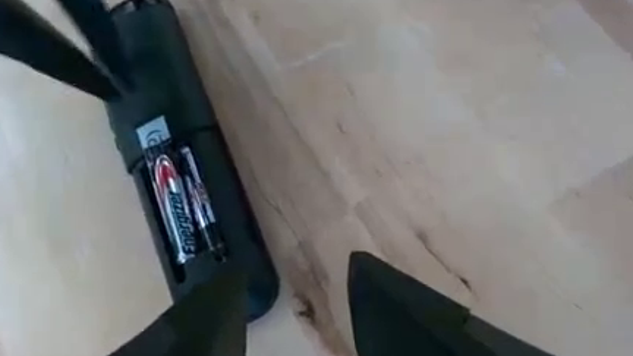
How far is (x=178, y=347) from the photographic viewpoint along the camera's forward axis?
0.060m

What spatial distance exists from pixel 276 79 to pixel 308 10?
0.029m

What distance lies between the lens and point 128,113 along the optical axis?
171 mm

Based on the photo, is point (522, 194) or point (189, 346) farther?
point (522, 194)

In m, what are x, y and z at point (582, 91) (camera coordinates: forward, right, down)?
(0.157, 0.081, -0.026)

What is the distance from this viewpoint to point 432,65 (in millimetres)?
170

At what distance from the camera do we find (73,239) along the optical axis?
19.6 centimetres

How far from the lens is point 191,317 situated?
69mm

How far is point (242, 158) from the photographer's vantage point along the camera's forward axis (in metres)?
0.182

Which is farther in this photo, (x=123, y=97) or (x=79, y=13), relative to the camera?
(x=123, y=97)

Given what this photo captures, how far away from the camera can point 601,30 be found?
0.159 meters

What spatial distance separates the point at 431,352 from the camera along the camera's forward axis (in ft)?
0.226

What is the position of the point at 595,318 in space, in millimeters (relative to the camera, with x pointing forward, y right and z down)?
(146, 80, 41)

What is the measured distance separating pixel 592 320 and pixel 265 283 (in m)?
0.098

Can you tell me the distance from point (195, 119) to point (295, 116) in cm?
3.7

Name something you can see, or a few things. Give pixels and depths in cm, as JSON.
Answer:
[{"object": "battery", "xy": [183, 207], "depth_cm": 16.2}, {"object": "black remote", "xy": [148, 40], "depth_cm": 17.7}]

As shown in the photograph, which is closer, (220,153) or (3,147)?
(220,153)

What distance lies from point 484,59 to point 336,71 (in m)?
0.050
